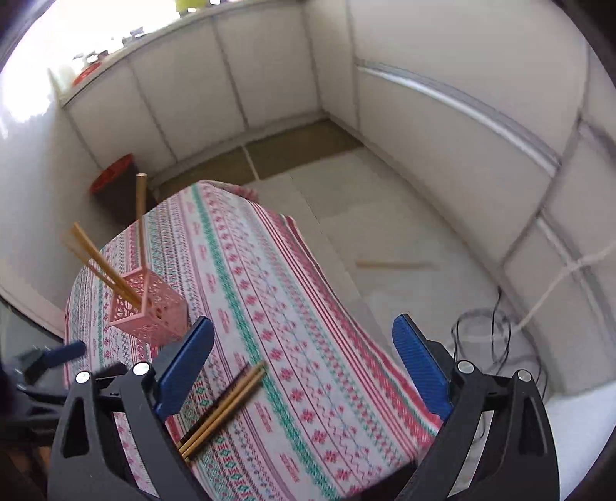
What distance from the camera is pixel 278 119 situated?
1102 millimetres

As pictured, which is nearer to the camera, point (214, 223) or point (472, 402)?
point (472, 402)

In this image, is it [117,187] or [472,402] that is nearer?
[472,402]

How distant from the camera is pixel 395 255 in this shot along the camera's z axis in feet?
2.087

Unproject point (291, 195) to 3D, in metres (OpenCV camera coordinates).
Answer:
(-0.047, -0.219, 0.855)

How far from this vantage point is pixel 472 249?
575 millimetres

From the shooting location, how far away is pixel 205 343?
98 mm

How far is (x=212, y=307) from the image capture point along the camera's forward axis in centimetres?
33.1

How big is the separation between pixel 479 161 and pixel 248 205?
1.716 ft

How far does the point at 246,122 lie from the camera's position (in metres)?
1.050

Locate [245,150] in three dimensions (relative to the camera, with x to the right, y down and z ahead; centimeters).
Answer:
(-30.5, -54.3, 113.1)

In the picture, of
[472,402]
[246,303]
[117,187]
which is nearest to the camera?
[472,402]

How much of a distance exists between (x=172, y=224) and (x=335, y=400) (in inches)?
17.82

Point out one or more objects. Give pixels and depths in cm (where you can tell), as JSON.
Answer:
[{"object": "red-topped stool", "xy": [114, 174]}, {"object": "stray wooden stick", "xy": [397, 265], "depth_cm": 61.8}]

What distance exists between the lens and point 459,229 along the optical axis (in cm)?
59.5

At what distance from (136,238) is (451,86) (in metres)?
0.806

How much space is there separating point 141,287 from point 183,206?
25.6cm

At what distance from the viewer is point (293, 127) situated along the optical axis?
117.4 cm
